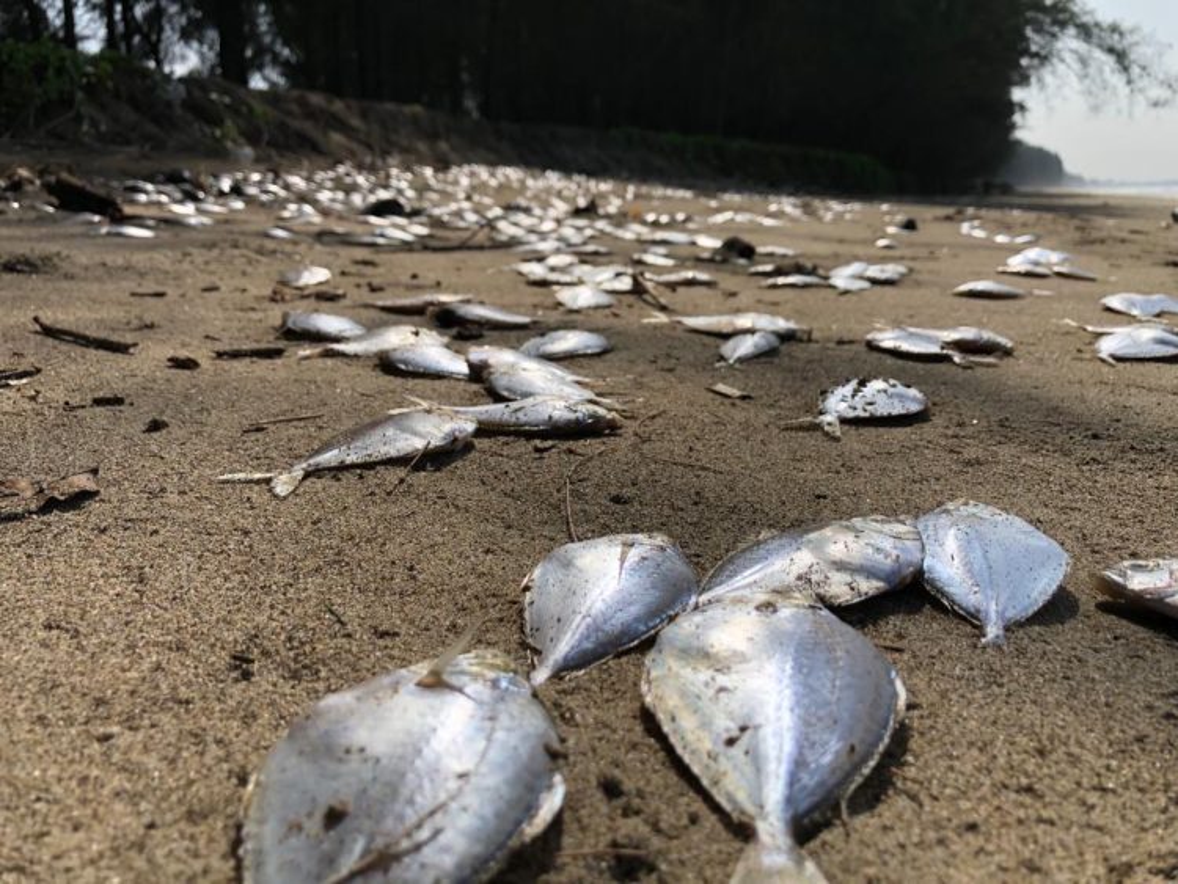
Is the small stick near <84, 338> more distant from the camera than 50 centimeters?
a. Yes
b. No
a
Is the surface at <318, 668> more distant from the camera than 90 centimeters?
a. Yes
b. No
b
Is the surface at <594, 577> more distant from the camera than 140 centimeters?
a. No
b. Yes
a
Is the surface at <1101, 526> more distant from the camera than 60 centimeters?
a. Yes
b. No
a
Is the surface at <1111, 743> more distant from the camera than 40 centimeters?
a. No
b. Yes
b
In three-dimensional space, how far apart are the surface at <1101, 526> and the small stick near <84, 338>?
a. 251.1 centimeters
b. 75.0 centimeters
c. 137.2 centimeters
b
